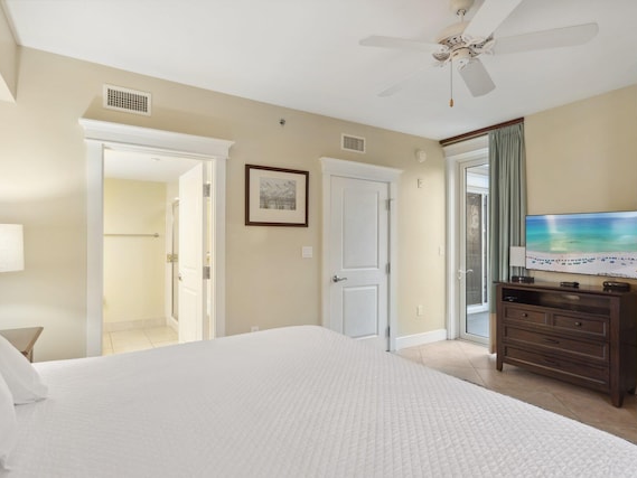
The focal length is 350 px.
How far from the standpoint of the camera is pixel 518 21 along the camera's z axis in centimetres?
211

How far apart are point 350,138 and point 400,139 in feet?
2.48

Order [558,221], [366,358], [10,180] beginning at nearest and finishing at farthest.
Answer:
[366,358], [10,180], [558,221]

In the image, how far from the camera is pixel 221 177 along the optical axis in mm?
2985

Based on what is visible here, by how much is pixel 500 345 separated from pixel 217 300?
2.79 m

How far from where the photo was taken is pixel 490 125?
4.03 m

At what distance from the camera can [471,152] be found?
4.40m

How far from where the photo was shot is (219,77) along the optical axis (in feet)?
9.04

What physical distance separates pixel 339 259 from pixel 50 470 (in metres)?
3.03

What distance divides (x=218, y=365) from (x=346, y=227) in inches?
95.3

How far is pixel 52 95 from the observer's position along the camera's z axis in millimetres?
2334

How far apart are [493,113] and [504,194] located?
0.86m

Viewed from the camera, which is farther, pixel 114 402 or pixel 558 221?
pixel 558 221

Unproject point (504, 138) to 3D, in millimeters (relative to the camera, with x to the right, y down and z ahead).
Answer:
(2019, -1099, 3911)

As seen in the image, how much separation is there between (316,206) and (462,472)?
286 centimetres

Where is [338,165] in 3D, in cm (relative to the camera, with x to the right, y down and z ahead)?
(20, -77, 365)

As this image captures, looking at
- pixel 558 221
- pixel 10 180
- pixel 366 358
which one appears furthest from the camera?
pixel 558 221

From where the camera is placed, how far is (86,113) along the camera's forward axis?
245 centimetres

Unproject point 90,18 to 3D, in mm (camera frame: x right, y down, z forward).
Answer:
(-1345, -1296, 1998)

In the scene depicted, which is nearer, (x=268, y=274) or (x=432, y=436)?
(x=432, y=436)

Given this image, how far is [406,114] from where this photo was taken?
12.0 feet

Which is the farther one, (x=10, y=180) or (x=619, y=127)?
(x=619, y=127)

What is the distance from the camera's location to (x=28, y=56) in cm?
225
